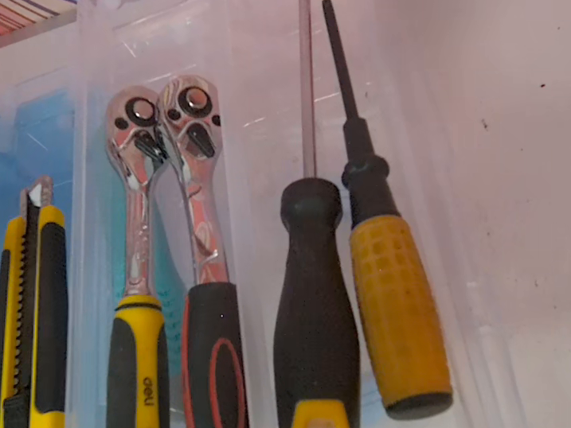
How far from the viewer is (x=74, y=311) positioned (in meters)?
0.184

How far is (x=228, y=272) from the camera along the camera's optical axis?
0.180 metres

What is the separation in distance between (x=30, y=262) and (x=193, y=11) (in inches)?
5.31

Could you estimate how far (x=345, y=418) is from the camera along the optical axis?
0.141 m

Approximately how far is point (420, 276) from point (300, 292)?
0.035 meters

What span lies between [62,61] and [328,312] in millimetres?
383

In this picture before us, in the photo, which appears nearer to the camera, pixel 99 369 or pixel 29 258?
pixel 99 369

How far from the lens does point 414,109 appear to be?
0.329 m

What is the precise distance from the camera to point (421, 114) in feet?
1.069

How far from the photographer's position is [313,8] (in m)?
0.233

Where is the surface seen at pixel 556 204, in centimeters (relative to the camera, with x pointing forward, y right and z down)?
(27.9, 13.7, -0.3)

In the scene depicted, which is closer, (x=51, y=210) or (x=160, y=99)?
(x=160, y=99)

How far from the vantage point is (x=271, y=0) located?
0.791 ft

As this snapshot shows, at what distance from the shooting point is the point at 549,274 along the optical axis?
0.871ft

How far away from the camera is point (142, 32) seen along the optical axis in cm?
25.1

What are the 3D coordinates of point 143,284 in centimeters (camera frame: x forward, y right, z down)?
(18.5, -5.0, 2.4)

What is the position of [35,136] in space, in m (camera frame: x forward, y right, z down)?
(0.303, -0.142, -0.040)

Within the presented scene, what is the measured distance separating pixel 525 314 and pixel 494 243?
37 mm

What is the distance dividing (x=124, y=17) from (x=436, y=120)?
17.8cm

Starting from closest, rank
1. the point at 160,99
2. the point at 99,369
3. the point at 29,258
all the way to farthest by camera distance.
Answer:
the point at 99,369, the point at 160,99, the point at 29,258

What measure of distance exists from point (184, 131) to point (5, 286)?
11.9cm

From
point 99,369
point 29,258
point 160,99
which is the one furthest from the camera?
point 29,258
